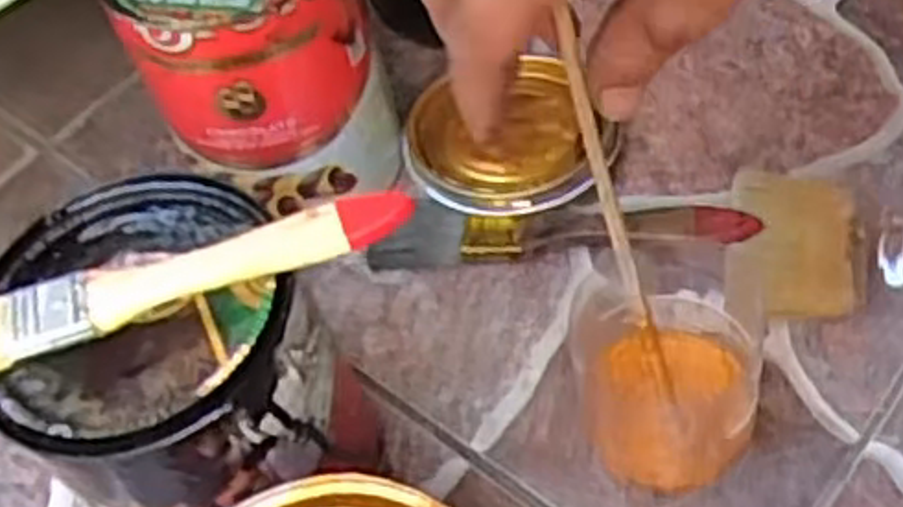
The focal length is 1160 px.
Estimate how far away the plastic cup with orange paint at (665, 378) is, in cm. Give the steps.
Edges: (668, 294), (668, 493)
Real span: about 7.7 cm
Apparent span = 493 - 294 = 199 px
Depth = focal length * real span / apparent span = 1160 * 7.7 / 199 = 44.9 cm
